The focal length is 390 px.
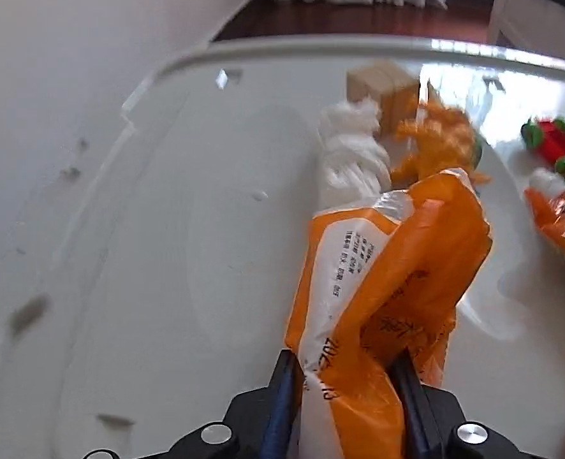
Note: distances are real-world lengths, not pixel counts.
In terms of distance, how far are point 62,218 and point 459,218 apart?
0.217 metres

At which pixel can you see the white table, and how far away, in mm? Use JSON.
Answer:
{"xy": [190, 211], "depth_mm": 210}

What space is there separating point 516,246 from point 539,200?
1.09 inches

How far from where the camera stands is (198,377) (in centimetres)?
14.5

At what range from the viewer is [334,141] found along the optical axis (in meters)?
0.197

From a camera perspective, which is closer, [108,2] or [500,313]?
[500,313]

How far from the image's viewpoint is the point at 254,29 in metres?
1.465

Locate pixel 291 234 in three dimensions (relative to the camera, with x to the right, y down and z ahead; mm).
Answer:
(4, 3, 192)

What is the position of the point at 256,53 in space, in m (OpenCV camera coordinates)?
(-0.029, -0.166, 0.346)

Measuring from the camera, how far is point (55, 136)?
53.7cm

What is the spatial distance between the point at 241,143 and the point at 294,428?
0.195 m

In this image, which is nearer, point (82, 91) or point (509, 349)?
point (509, 349)

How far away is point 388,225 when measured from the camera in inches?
4.17

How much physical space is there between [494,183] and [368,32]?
4.513ft

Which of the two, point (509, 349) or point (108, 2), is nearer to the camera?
point (509, 349)

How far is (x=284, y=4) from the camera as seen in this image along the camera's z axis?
66.44 inches

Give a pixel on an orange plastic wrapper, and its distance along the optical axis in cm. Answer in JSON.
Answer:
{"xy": [382, 287], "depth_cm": 9.5}

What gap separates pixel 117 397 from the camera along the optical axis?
0.462ft

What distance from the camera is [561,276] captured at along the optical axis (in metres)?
0.156
